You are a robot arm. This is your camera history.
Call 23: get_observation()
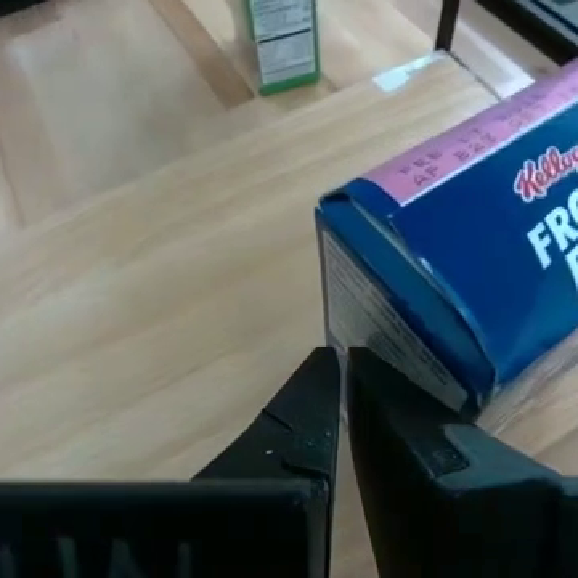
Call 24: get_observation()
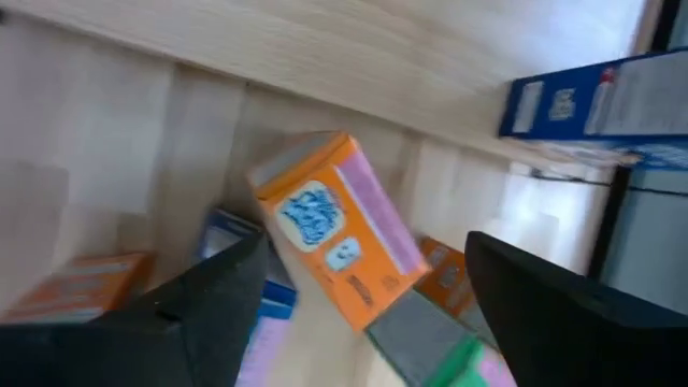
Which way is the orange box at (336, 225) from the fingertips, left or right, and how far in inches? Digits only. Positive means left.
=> +0.5
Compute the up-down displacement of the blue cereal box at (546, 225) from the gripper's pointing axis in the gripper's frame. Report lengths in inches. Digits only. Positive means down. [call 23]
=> -1.4
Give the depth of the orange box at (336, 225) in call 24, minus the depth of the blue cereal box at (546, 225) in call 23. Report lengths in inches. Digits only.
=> 2.1
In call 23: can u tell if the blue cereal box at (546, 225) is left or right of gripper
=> right
